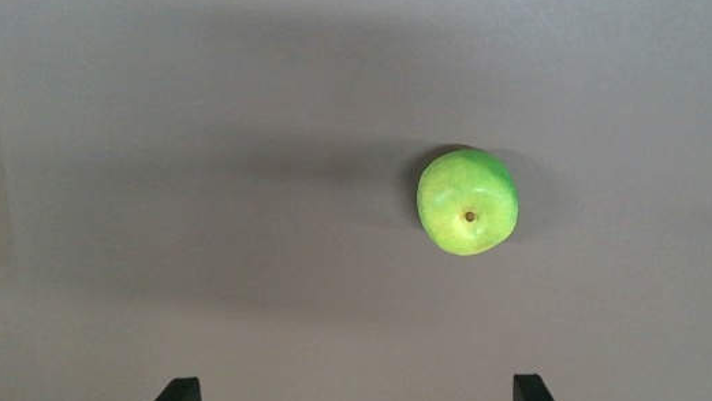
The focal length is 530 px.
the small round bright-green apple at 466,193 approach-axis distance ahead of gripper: 23.4 cm
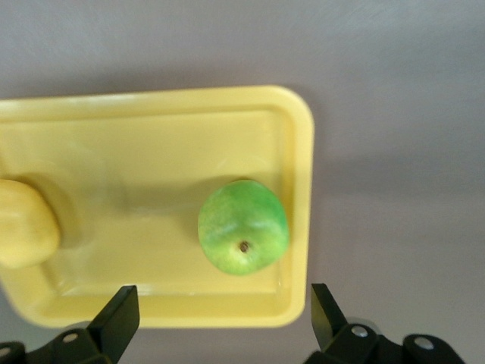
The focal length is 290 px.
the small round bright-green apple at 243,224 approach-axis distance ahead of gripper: 6.8 cm
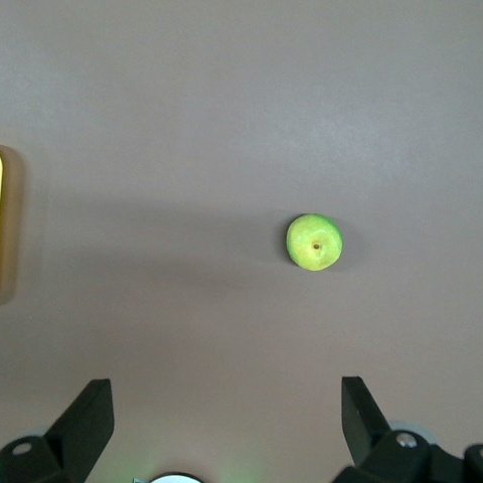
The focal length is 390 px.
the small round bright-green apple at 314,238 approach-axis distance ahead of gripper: 38.0 cm
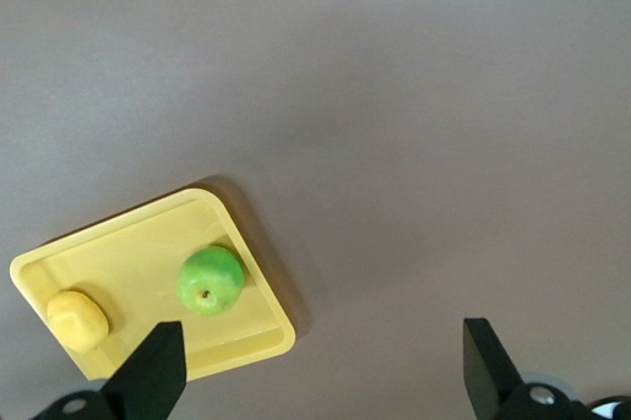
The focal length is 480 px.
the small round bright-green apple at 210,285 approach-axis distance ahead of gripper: 39.0 cm
